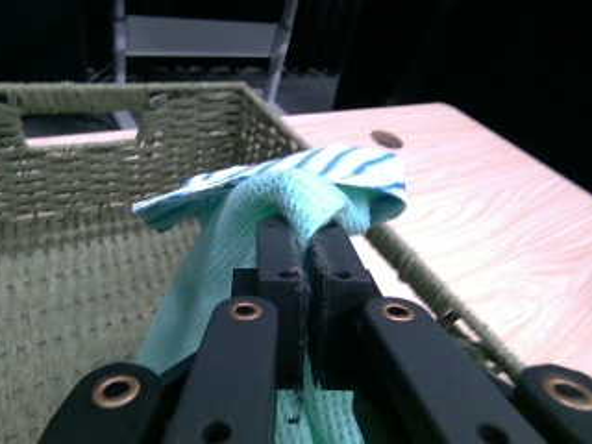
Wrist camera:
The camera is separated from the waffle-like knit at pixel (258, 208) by 11.7 centimeters.
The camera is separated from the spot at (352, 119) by 61.9 centimeters.
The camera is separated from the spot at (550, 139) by 134.7 centimeters.
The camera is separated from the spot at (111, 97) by 27.5 centimeters.
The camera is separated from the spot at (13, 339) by 23.5 centimeters.
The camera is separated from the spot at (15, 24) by 110.4 centimeters.
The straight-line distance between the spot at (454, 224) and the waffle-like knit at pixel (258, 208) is 40.9 centimeters.
